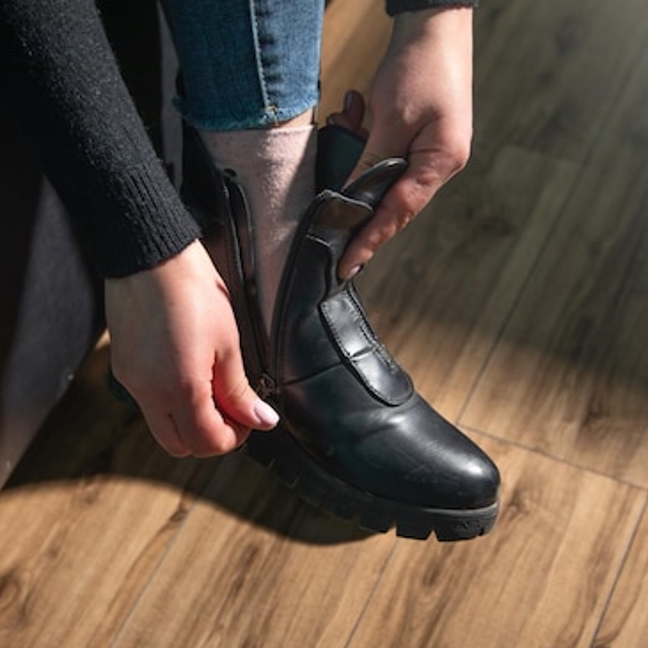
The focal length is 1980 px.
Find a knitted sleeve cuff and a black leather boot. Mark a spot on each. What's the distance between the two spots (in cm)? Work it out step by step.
Knitted sleeve cuff: pixel (139, 224), depth ≈ 109.7 cm
Black leather boot: pixel (339, 370), depth ≈ 123.4 cm
Difference in the image plane ≈ 14.3 cm
Depth difference = 123.4 - 109.7 = 13.7 cm
Distance = sqrt(difference in the image plane^2 + depth difference^2) = sqrt(14.3^2 + 13.7^2) = 19.8 cm
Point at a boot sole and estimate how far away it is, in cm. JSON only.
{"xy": [361, 497], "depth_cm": 125.9}
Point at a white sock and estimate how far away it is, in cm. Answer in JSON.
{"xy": [270, 192], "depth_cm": 120.1}
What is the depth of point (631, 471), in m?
1.316
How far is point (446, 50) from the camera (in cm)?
118.1
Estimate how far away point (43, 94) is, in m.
1.071
